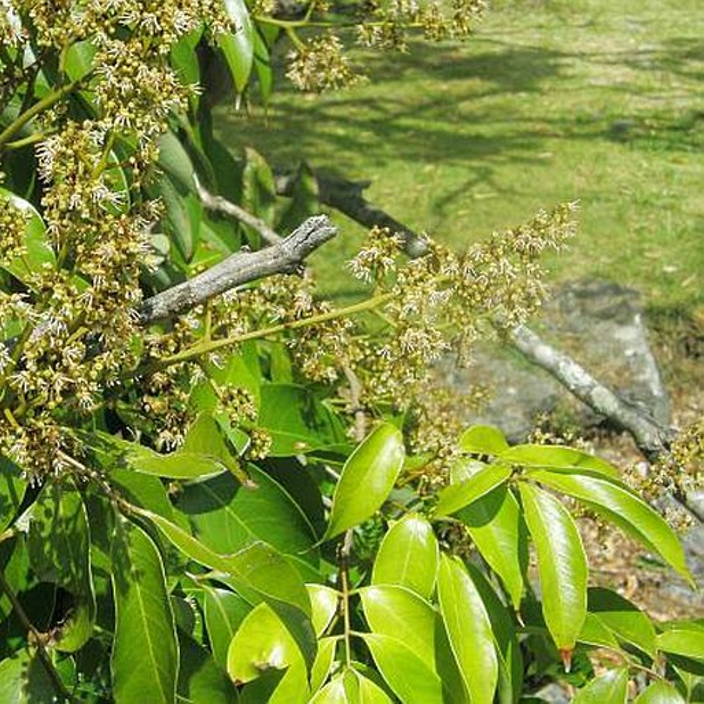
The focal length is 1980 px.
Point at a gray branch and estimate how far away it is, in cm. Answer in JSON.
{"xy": [519, 334], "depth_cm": 178.4}
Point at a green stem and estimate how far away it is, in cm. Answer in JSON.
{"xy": [268, 332], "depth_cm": 120.2}
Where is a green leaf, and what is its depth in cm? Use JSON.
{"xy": [557, 564], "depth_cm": 119.7}
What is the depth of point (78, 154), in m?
1.083
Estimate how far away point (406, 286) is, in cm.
121.6
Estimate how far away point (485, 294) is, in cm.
124.4
